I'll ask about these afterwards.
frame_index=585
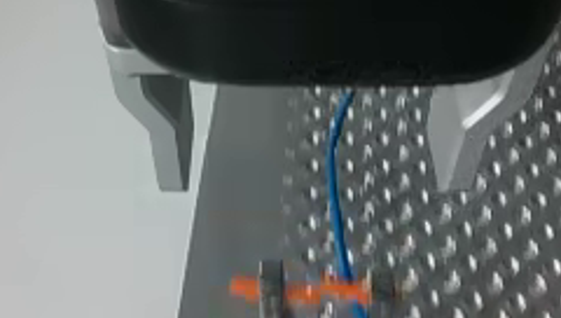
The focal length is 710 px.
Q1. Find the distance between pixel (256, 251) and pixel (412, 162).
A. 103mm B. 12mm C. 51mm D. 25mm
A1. A

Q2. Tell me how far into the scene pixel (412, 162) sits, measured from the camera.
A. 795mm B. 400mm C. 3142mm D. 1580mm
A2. B

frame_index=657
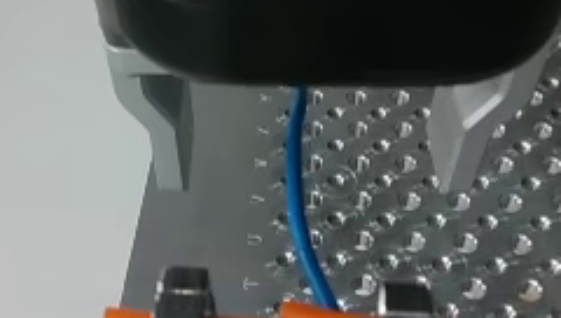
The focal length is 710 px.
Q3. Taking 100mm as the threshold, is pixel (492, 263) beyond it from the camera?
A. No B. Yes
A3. B

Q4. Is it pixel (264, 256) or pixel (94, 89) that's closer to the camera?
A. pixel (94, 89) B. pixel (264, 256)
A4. B

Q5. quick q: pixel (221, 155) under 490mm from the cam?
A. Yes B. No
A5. A

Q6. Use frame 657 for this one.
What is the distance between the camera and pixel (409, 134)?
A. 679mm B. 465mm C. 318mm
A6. C

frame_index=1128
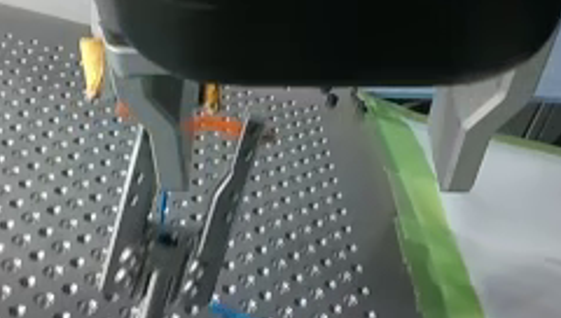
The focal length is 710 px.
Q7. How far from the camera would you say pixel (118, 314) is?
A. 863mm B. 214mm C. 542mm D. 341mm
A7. D

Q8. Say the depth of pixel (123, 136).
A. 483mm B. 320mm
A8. A

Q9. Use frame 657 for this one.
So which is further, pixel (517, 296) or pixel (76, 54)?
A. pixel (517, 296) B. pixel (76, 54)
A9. B

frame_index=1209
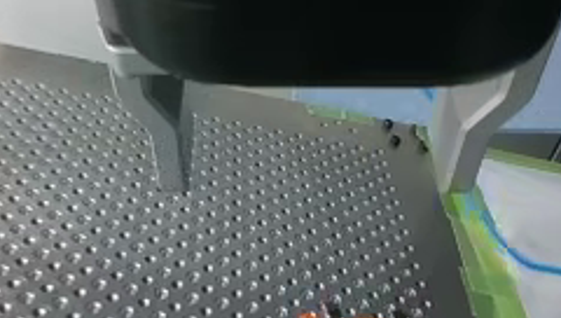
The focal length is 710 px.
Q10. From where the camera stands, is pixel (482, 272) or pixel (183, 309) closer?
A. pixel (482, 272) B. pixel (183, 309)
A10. B

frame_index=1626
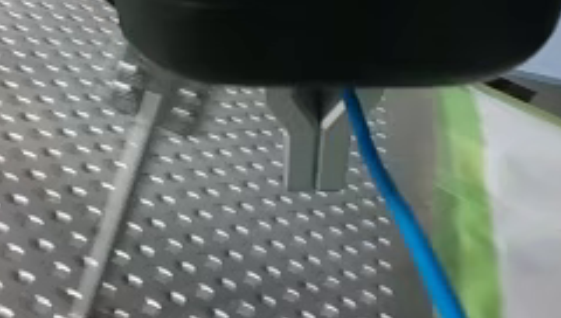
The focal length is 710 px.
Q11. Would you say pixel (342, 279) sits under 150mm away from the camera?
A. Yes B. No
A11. B

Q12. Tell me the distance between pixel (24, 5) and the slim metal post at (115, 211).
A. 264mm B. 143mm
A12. A

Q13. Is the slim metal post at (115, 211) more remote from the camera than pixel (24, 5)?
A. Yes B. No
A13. B

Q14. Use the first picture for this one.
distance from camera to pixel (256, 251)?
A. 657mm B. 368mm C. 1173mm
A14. B

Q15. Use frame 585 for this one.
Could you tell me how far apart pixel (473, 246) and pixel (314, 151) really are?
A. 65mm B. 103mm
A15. B

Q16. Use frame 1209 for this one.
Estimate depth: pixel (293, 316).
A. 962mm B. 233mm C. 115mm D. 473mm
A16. D

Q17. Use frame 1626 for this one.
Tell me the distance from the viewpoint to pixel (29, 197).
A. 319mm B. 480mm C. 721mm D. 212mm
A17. A

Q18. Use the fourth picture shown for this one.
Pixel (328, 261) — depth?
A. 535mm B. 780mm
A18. A

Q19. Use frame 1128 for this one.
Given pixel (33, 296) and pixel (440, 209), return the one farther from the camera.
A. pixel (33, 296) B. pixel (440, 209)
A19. B

